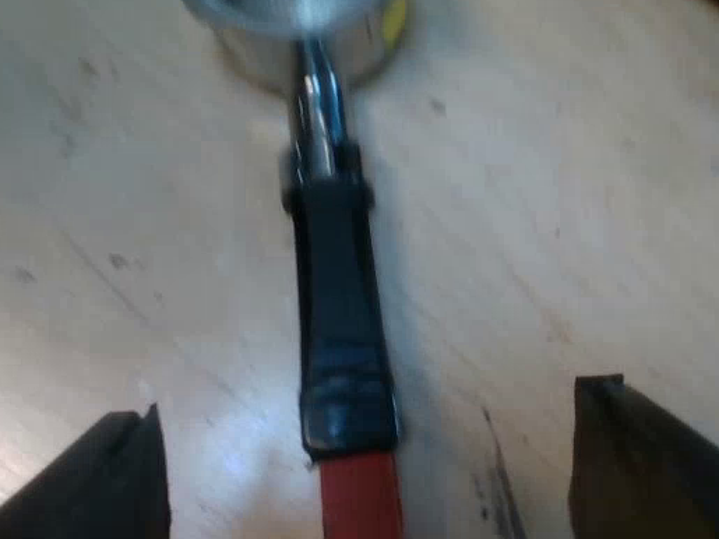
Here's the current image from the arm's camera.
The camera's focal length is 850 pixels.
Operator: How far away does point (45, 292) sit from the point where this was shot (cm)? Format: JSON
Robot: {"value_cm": 24.5}
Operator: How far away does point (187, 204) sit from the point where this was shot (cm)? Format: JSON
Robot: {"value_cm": 25.1}
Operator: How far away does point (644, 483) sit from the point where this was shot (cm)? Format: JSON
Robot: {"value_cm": 9.3}
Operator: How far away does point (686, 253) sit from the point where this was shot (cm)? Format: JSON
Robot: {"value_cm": 25.5}
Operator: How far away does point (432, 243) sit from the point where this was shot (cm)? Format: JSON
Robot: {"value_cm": 25.2}
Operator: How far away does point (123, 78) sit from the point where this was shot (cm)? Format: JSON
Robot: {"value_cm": 25.6}
